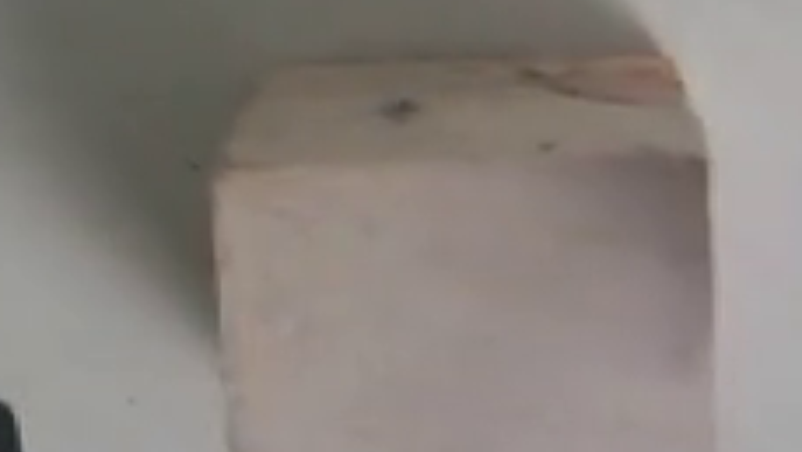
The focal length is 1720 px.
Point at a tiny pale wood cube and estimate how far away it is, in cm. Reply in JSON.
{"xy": [464, 247], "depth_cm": 13.8}
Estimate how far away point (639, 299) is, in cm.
13.8
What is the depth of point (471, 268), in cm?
13.8
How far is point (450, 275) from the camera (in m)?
0.138
